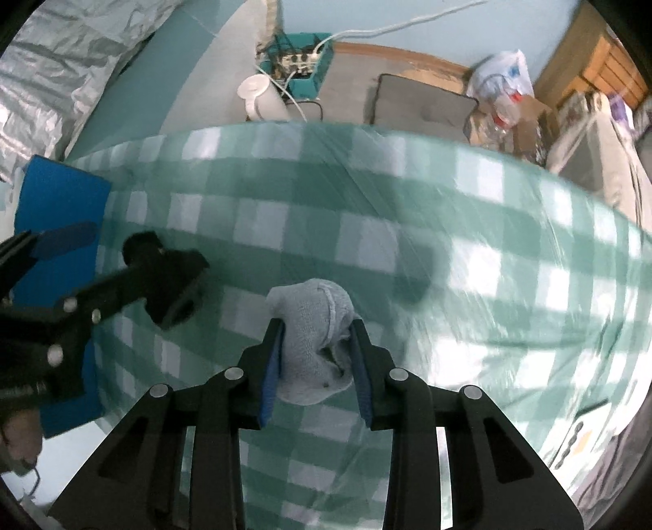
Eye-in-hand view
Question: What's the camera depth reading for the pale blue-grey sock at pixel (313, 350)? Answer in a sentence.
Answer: The camera's distance to the pale blue-grey sock at pixel (313, 350) comes out to 9.9 centimetres.

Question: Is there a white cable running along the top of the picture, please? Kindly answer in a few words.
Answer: Yes, there is.

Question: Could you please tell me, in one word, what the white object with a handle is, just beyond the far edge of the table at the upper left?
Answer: Mug

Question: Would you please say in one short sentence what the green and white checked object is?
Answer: It is a tablecloth.

